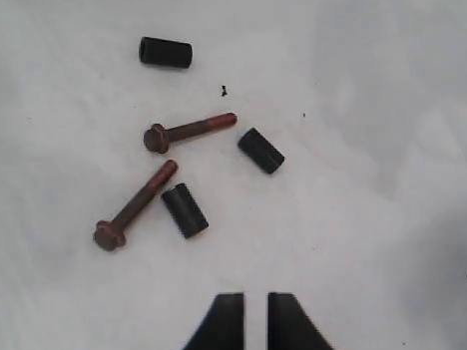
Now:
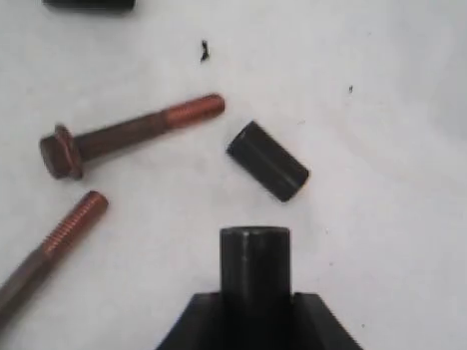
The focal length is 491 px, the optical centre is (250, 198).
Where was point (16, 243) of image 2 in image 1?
[128, 183]
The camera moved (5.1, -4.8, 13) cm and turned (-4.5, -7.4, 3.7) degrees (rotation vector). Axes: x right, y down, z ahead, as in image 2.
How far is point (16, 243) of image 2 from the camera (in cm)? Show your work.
Match in image 1: (128, 183)
Lens distortion: small
With the camera's turn undone = (128, 183) rotated by (4.5, 7.4, -3.7) degrees = (191, 151)
Disparity in x = 191 − 16 = 175 px
Pixels from centre = 191 − 250 = -59 px
Depth = (focal length × move right − pixels from centre × move ahead) / disparity = (491 × 5.1 − (-59) × 13) / 175 = (2504.1 − (-767)) / 175 = 3271.1 / 175 = 18.7 cm
